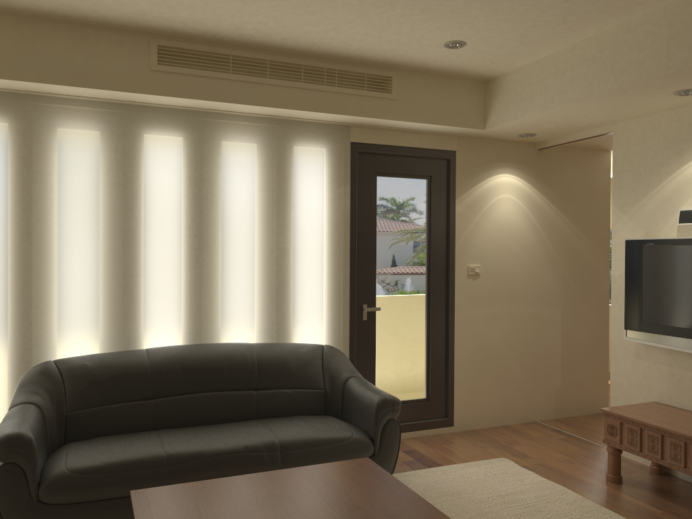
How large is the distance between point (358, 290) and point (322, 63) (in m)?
1.80

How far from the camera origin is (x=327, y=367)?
4.38 metres

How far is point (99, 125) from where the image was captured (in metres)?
4.09

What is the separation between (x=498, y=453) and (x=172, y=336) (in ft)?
8.73

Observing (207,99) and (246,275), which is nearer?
(207,99)

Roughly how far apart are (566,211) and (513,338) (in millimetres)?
1339

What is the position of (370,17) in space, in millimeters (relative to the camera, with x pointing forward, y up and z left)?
(3645, 1473, -150)

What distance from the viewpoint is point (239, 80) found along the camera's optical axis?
418 centimetres

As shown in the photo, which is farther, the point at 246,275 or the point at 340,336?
the point at 340,336

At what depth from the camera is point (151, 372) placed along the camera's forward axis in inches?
152

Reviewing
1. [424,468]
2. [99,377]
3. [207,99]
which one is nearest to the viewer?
[99,377]

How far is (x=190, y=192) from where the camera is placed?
4.33 metres

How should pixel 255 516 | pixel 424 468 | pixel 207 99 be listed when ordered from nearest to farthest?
pixel 255 516 → pixel 207 99 → pixel 424 468

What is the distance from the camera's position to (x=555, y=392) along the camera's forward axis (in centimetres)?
571

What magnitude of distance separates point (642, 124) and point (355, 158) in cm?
218

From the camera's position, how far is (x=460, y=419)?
5.29m

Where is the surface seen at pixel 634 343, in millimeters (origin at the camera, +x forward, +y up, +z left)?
(4562, -640, -2194)

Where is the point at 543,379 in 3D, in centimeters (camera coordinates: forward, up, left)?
(565, -113, -186)

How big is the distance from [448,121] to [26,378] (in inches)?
140

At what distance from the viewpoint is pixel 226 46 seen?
13.6 ft

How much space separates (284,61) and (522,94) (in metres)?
1.81

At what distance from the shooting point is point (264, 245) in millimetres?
4555

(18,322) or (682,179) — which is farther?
(682,179)
